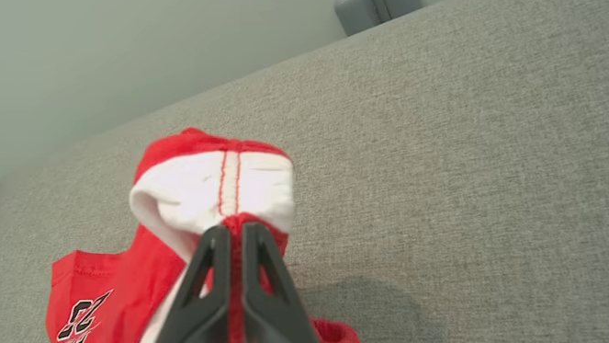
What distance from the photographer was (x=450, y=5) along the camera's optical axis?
32.0 cm

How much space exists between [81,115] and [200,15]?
308mm

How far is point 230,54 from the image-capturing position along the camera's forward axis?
658mm

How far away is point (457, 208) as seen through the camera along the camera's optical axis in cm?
21.8

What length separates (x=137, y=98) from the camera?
0.72 m

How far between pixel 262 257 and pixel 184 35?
1.947 ft

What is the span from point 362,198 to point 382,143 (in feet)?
0.12

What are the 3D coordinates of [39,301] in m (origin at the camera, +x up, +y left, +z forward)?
(-0.098, 0.199, 0.308)

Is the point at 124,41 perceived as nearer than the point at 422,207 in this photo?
No

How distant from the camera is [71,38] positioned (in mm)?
627

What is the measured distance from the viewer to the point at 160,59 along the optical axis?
0.66 meters

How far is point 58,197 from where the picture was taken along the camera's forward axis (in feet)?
1.28

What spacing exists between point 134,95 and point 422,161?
1.939 feet

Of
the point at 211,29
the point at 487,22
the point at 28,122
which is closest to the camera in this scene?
the point at 487,22

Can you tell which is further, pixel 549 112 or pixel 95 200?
pixel 95 200

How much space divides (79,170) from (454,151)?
1.072ft

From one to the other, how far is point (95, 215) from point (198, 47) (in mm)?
373

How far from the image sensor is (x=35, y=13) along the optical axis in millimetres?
595

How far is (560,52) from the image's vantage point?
250mm

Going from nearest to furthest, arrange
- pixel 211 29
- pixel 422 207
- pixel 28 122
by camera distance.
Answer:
1. pixel 422 207
2. pixel 211 29
3. pixel 28 122

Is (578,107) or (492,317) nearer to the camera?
(492,317)

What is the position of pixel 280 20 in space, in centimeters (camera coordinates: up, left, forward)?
(20.0, 3.3, 61.9)

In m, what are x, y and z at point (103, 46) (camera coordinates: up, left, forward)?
(0.187, 0.296, 0.642)
